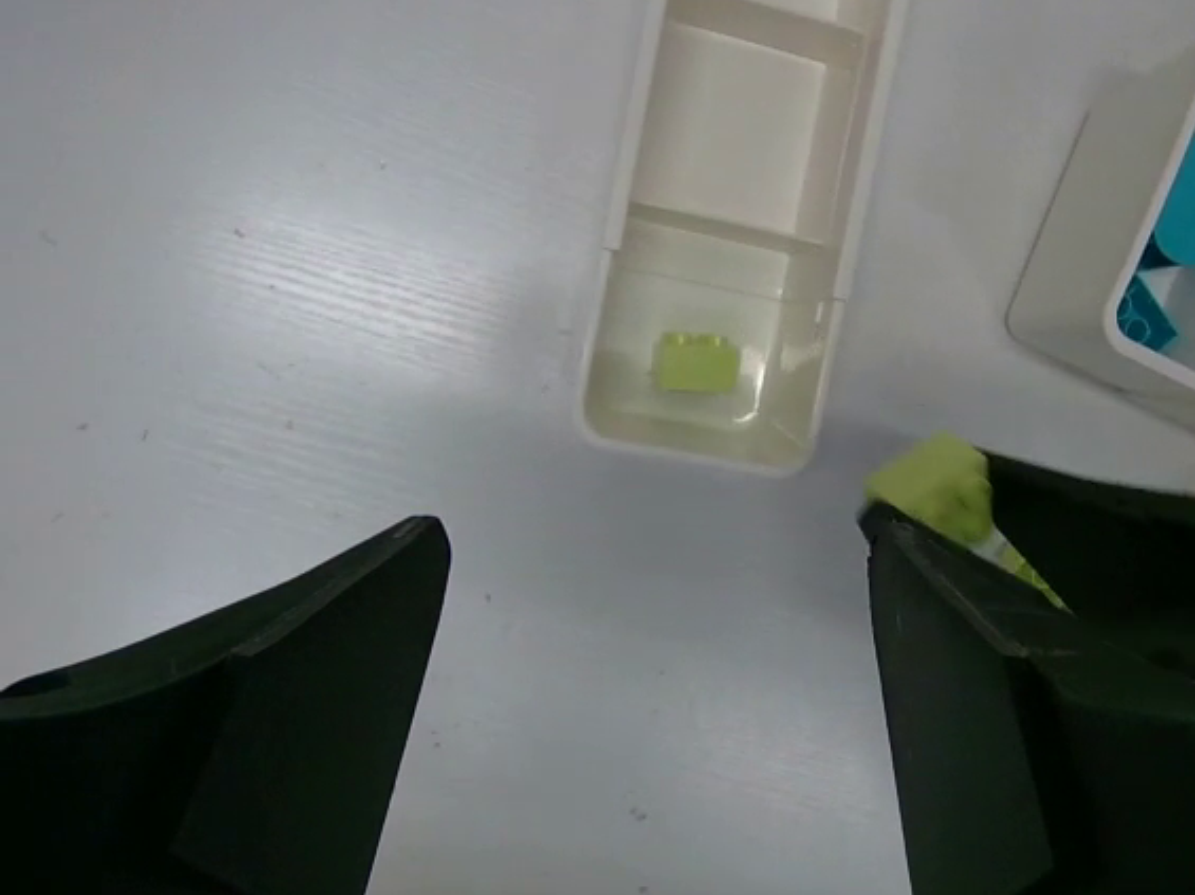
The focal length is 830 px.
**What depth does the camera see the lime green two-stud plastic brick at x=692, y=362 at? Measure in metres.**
0.349

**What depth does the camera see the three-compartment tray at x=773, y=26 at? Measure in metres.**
0.346

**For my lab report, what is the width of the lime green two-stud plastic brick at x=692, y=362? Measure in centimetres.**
2.4

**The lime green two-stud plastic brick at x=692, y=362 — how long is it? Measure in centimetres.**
3.5

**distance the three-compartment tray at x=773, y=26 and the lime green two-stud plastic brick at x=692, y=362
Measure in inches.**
5.7

